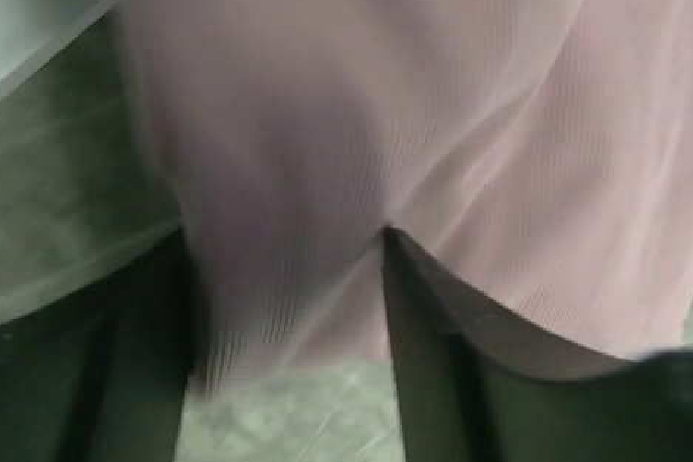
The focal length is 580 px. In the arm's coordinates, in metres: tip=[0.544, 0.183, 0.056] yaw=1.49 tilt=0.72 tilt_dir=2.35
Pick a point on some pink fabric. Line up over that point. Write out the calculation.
Pink fabric: pixel (484, 33)
Where the gripper would land: (294, 238)
Gap right in the picture ~ 0.059 m
Gap up in the picture ~ 0.049 m
Picture right, in the arm's axes = (cos(yaw), sin(yaw)) = (cos(1.49), sin(1.49)) = (0.081, 0.997)
Picture up, in the arm's axes = (-sin(yaw), cos(yaw)) = (-0.997, 0.081)
Move = gap right * picture right + gap up * picture up = 0.059 * (0.081, 0.997) + 0.049 * (-0.997, 0.081) = (-0.044, 0.063) m
New position = tip + move = (0.544, 0.183) + (-0.044, 0.063) = (0.500, 0.246) m
Length of the move = sqrt((-0.044)**2 + 0.063**2) = 0.077 m
Lined up before the move (within 0.02 m)? 0.077 >= 0.02, so no
